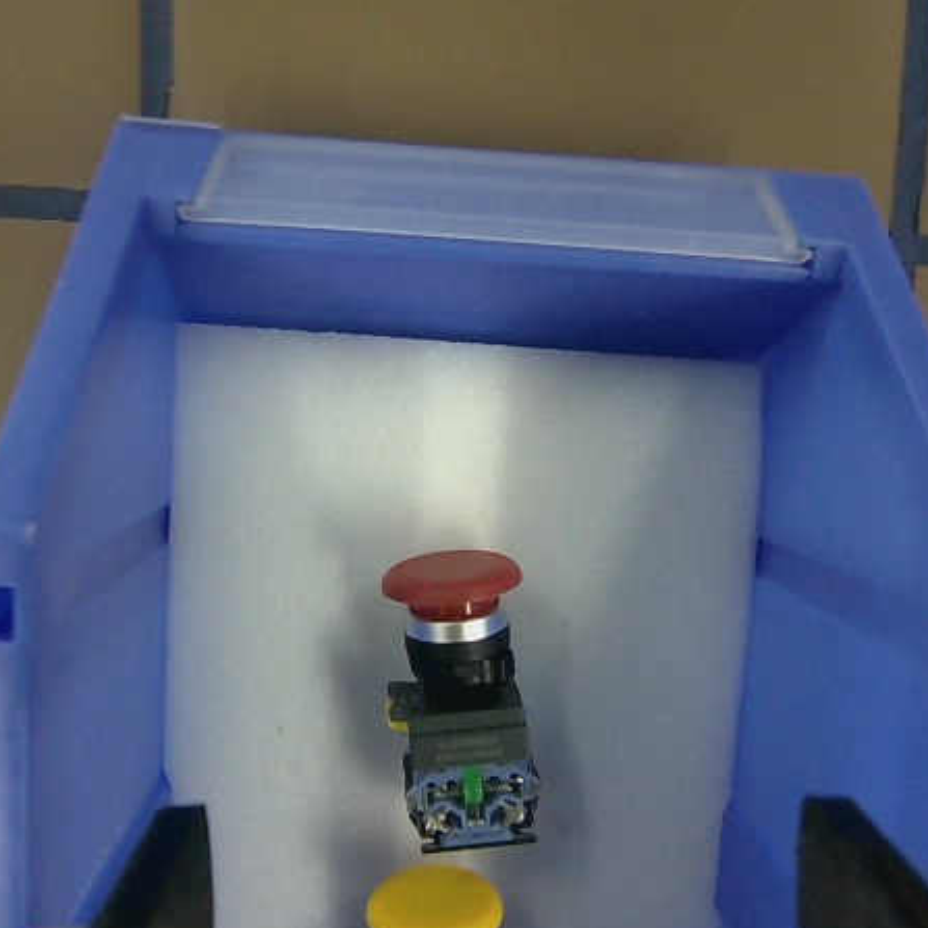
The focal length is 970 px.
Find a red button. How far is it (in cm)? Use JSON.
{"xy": [449, 586], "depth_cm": 25.7}
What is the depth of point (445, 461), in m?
0.286
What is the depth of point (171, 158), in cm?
24.6
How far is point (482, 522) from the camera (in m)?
0.289
